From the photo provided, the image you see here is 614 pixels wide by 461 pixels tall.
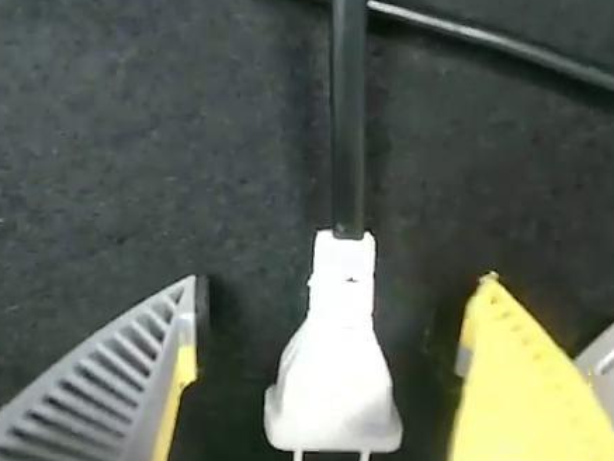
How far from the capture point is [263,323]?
0.142 meters

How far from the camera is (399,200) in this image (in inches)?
5.31

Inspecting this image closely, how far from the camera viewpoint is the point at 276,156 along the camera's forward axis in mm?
131

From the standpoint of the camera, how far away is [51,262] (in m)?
0.133

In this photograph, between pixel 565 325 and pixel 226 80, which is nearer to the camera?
pixel 226 80

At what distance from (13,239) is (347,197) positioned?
0.071 metres

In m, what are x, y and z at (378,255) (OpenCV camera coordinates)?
(0.015, 0.005, 0.138)

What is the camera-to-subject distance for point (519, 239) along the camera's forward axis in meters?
0.140

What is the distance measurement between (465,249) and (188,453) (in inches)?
3.07

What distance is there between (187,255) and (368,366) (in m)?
0.045

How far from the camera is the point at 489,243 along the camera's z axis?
140 millimetres

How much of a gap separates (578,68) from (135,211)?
91 mm

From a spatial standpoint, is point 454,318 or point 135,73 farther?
point 454,318

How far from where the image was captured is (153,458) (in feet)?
0.321

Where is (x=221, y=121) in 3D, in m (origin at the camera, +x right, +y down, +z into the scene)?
(-0.017, -0.022, 0.128)

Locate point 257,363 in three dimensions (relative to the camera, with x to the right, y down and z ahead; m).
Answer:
(-0.011, 0.030, 0.145)

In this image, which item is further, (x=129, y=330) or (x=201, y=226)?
(x=201, y=226)

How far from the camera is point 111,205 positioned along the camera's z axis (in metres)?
0.131

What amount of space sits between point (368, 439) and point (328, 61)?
7.2cm

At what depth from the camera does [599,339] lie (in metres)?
0.145

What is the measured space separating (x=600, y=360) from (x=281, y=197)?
0.073m
